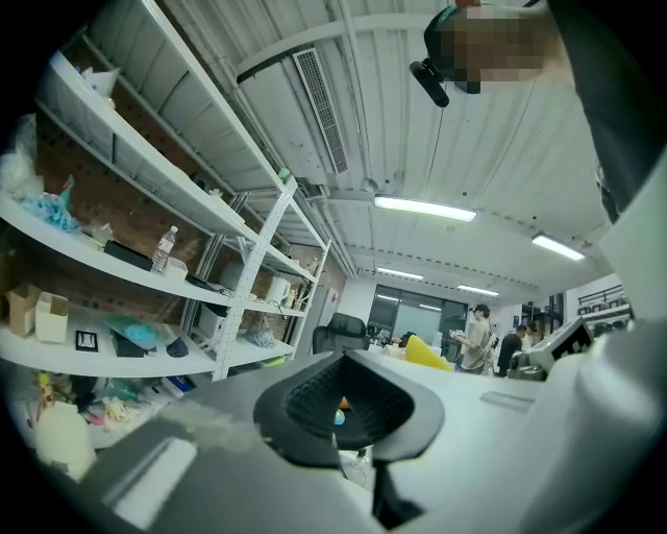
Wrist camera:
Q: 390cm: is the surface at [426, 215] farther than that from the camera?
A: no
Q: Depth of the surface at [359, 223] from the viewer, in cm? Roughly is fine. Leave out the unit.
A: 289
Q: The surface at [302, 340] is how far from the camera, in cm? Roughly is fine. Leave out the unit.
A: 225
Q: Is the surface at [391, 153] in front of the surface at [390, 126], as seen from the camera?
A: no
Q: Which one is more in the foreground, the surface at [469, 319] or the surface at [413, 261]?
A: surface at [413, 261]
